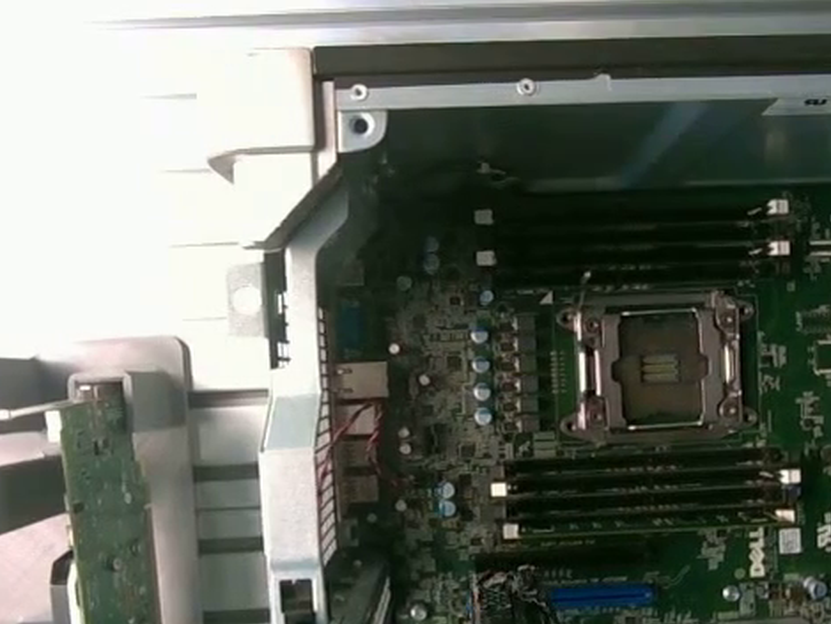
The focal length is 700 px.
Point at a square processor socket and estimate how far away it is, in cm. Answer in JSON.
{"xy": [660, 355], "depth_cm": 35.9}
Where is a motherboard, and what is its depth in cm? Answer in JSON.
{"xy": [628, 415], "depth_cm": 35.9}
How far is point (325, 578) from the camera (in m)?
0.216
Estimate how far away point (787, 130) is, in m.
0.276
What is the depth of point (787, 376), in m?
0.364
